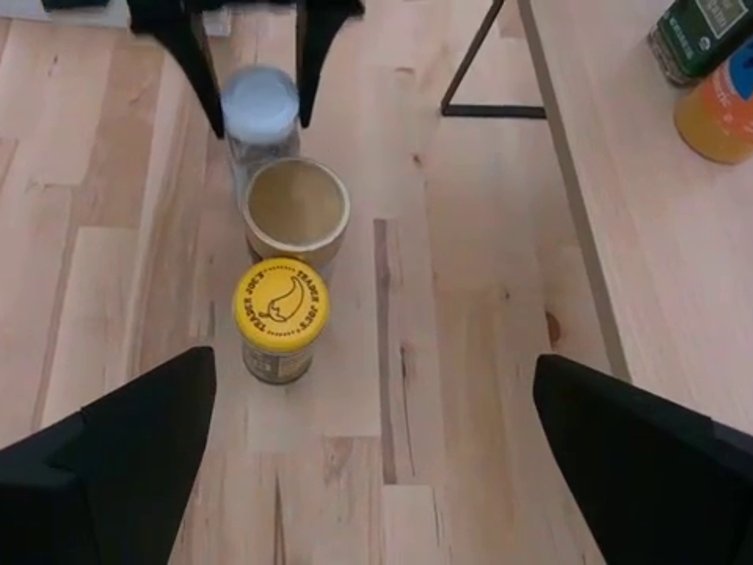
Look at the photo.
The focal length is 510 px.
Compared with the fingertips, the yellow-lidded jar sits off to the side by 3.6 cm left.
Counting only the direction the gripper points, the yellow-lidded jar is ahead of the jaw tips by 14.2 cm.
